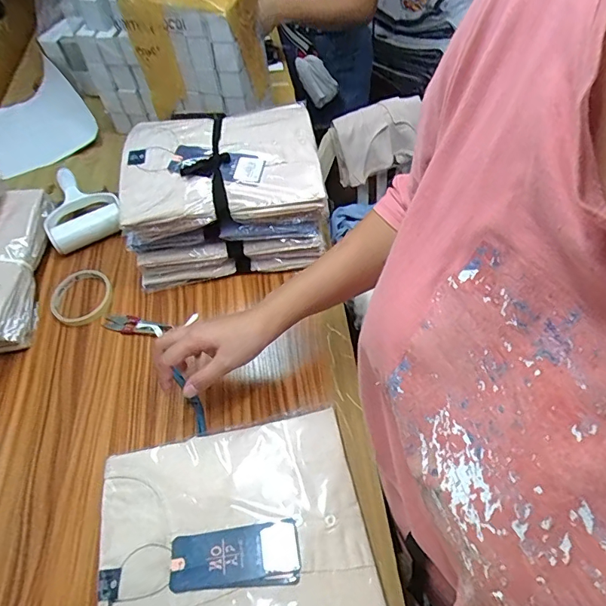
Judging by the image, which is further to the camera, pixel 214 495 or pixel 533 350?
pixel 214 495

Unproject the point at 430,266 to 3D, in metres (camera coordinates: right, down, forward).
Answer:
(0.073, -0.021, 0.256)

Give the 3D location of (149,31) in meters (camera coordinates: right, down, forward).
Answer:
(-0.237, -0.420, 0.687)

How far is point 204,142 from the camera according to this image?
0.59 meters

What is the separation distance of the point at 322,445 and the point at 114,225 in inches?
18.29

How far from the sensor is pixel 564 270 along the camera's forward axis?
185 millimetres

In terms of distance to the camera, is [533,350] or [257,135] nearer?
[533,350]

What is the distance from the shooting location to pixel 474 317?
0.762ft

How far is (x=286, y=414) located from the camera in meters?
0.51

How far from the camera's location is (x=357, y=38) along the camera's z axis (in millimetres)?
1152

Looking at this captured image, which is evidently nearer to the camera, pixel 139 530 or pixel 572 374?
pixel 572 374

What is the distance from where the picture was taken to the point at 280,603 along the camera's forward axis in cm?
39.3

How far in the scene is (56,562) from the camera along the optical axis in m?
0.45

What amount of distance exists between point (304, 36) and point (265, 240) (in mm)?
774

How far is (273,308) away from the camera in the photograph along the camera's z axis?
460mm

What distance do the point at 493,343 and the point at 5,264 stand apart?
63.0 cm

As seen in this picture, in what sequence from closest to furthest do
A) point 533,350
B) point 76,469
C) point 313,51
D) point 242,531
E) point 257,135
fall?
point 533,350
point 242,531
point 76,469
point 257,135
point 313,51

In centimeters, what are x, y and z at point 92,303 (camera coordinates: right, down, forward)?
(-29.5, 0.1, 62.3)

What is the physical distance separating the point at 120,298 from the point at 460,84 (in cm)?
52.7

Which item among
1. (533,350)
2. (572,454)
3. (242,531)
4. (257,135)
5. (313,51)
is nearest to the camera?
(572,454)

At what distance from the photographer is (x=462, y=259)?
0.776 ft

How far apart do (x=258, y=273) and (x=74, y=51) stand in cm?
69.5

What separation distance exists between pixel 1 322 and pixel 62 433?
15.7 centimetres
